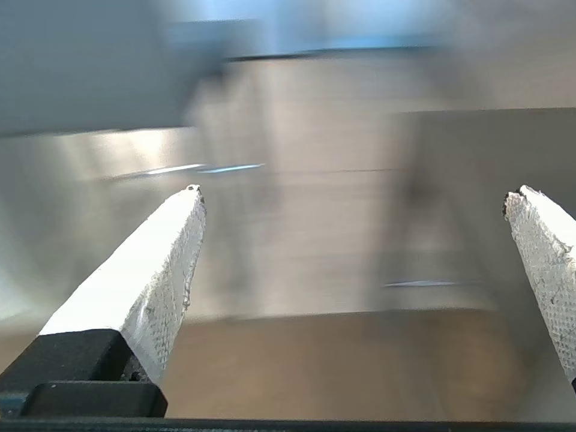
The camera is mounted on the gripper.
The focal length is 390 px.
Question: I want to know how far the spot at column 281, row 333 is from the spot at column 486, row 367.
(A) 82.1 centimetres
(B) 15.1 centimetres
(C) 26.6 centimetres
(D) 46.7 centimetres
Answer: (D)

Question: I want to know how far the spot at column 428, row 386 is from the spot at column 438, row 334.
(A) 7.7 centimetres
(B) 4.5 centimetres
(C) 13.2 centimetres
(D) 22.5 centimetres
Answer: (C)

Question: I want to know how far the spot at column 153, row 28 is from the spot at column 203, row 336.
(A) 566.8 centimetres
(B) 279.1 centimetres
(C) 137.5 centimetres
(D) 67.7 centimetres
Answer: (D)

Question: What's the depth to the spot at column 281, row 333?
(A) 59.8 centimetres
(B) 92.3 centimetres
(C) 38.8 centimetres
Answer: (B)

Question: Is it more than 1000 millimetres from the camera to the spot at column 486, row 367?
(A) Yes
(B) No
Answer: (B)

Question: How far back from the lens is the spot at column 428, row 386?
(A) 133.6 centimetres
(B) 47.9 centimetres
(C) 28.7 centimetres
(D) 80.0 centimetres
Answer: (D)

